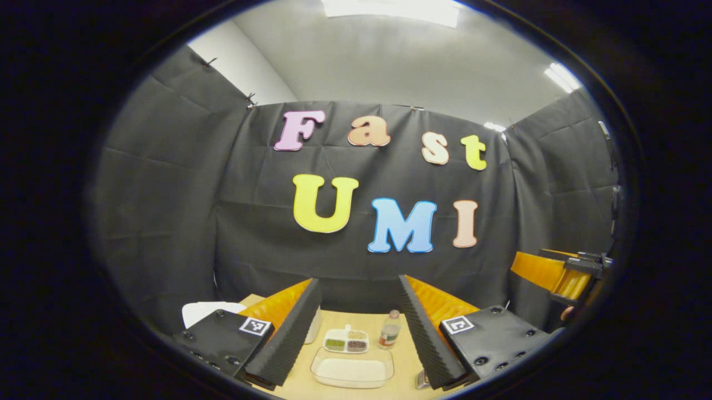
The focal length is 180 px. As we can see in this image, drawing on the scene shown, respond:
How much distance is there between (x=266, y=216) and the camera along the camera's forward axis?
91.2 centimetres

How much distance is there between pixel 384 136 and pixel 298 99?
2328 millimetres

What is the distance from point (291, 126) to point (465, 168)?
1.16m

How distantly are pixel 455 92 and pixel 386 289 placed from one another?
2.68 meters

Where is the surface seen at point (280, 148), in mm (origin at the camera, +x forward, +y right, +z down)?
(989, -473, -381)

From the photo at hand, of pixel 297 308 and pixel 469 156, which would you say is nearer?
pixel 297 308

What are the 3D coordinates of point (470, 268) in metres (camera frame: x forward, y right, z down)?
(0.870, 0.715, 0.471)

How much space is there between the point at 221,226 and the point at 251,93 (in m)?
1.23

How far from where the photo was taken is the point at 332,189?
962 mm

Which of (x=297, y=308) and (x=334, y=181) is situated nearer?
(x=297, y=308)

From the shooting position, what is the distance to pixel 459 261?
2.899 feet

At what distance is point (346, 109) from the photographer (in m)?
1.03

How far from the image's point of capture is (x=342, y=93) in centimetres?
218.3

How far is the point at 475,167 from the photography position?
944 mm

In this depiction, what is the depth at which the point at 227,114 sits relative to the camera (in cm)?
83.8

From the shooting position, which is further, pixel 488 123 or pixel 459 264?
pixel 488 123

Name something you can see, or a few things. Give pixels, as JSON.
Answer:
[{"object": "rice tray", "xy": [351, 368]}]

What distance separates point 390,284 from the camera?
885mm
